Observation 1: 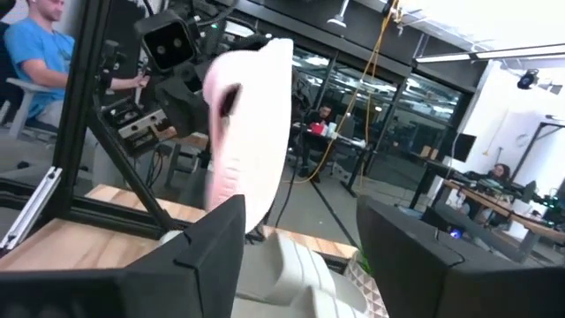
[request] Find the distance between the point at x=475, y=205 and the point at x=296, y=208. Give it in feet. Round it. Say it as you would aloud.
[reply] Seven feet.
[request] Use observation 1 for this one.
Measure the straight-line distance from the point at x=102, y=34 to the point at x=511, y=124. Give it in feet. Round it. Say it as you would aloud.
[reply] Eighteen feet.
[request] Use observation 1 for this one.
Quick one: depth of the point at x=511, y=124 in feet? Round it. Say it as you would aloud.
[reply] Fifteen feet.
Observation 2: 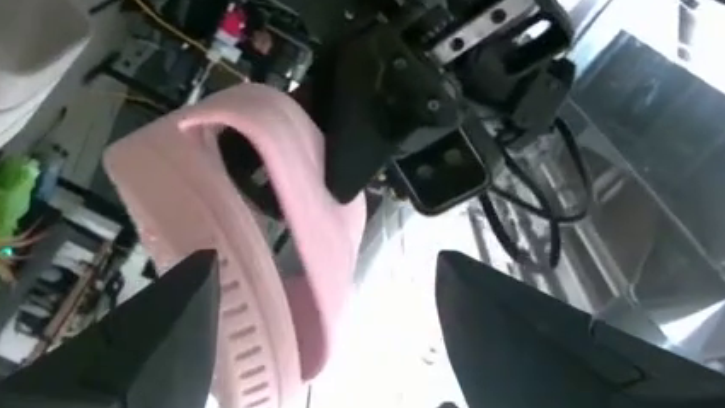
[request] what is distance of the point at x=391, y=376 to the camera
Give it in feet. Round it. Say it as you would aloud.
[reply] Twelve feet.
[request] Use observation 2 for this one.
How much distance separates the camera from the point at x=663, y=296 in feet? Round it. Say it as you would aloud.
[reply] Seven feet.
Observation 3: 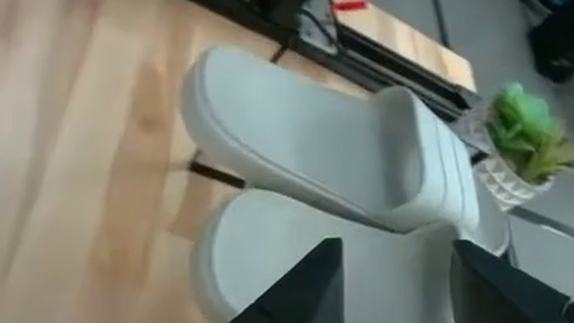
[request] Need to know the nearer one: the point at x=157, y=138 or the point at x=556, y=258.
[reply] The point at x=157, y=138.
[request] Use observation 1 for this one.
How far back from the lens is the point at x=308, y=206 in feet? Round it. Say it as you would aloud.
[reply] Twelve feet.
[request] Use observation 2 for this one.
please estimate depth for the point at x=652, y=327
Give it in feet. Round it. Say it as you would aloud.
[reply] Seven feet.
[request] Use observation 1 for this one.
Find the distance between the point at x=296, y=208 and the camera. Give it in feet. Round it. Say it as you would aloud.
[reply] Eleven feet.
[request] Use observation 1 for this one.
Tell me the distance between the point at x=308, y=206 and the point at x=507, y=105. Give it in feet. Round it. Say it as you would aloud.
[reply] Twelve feet.
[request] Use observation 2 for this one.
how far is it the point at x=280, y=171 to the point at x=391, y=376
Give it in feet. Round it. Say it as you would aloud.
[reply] Twelve feet.
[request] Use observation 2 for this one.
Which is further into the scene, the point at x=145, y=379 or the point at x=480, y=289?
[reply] The point at x=480, y=289.
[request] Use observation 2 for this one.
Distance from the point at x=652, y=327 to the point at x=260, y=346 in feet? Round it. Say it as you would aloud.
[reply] Seven feet.
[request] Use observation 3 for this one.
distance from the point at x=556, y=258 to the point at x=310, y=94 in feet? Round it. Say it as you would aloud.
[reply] Eight feet.
